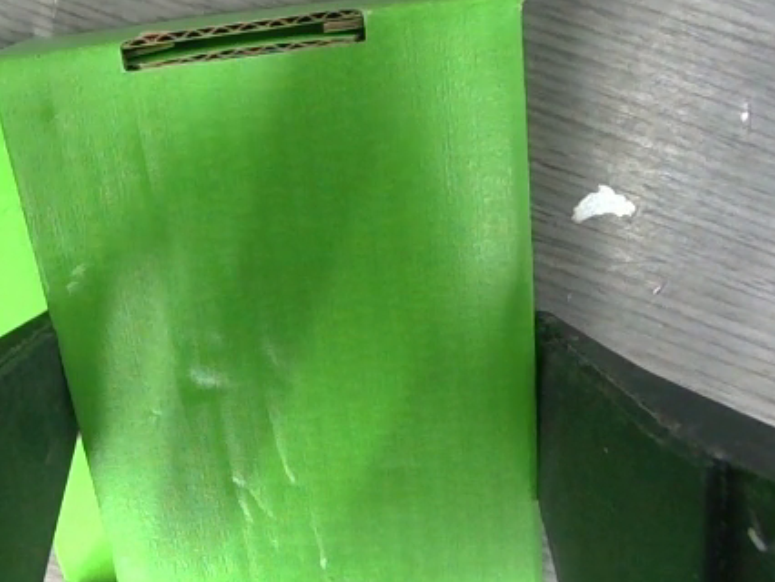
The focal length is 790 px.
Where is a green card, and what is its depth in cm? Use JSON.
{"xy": [268, 157], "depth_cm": 11.5}
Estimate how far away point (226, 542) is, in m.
0.133
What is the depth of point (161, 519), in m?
0.132
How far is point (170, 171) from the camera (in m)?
0.116
